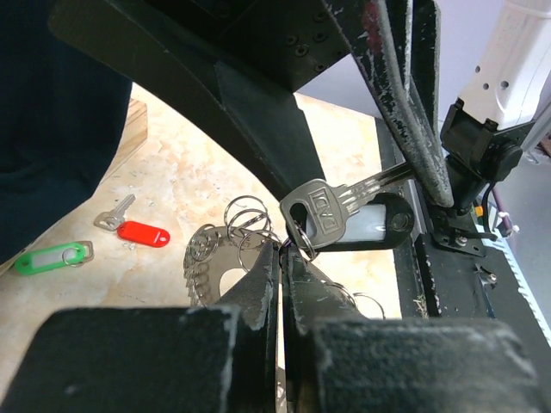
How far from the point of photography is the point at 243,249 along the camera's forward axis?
0.173 meters

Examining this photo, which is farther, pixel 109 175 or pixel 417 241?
pixel 417 241

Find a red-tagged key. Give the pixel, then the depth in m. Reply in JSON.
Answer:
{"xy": [142, 233], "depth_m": 0.317}

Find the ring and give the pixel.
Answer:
(213,268)

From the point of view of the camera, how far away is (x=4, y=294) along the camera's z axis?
0.249 m

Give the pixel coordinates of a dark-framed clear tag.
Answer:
(372,225)

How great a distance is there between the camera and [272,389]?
0.221ft

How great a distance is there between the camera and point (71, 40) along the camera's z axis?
0.328 ft

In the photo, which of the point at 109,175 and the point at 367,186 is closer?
the point at 367,186

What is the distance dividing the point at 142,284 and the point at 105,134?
12.5 cm

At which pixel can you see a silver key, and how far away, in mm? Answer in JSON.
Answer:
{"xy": [324, 211], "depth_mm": 119}

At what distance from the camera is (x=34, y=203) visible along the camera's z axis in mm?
241

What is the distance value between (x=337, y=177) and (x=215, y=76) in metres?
0.375

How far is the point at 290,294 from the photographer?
88 millimetres

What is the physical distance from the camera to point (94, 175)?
266mm

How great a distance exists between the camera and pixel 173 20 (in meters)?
0.113

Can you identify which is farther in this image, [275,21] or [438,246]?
[438,246]

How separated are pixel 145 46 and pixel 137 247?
24.2 centimetres

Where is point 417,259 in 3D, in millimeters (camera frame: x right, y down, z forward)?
(167, 64, 409)

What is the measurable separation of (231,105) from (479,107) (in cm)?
35.7

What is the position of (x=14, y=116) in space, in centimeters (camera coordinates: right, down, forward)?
(-17.1, -5.8, 21.4)
